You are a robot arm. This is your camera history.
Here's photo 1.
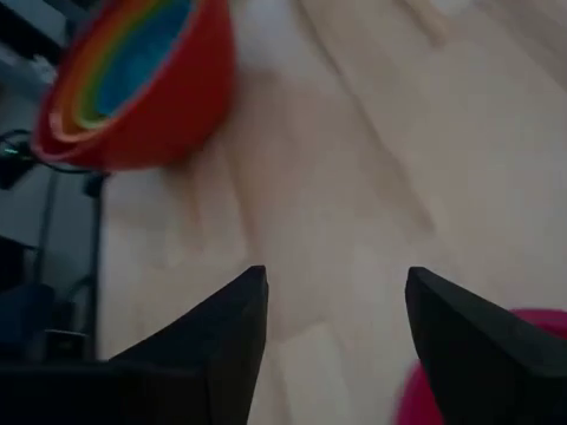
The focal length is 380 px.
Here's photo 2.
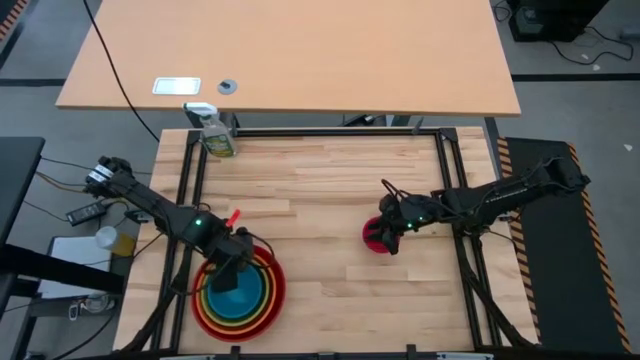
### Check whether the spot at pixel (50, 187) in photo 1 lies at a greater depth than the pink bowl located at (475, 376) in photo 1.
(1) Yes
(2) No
1

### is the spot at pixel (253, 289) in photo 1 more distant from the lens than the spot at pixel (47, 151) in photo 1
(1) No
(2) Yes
1

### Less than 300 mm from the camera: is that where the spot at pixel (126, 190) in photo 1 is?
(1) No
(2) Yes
1

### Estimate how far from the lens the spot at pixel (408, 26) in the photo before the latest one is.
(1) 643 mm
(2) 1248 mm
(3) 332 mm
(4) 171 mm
3

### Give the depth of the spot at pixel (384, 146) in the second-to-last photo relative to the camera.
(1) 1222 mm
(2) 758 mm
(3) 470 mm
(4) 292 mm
4

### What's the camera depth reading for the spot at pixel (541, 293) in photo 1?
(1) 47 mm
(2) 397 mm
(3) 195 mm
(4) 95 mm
3

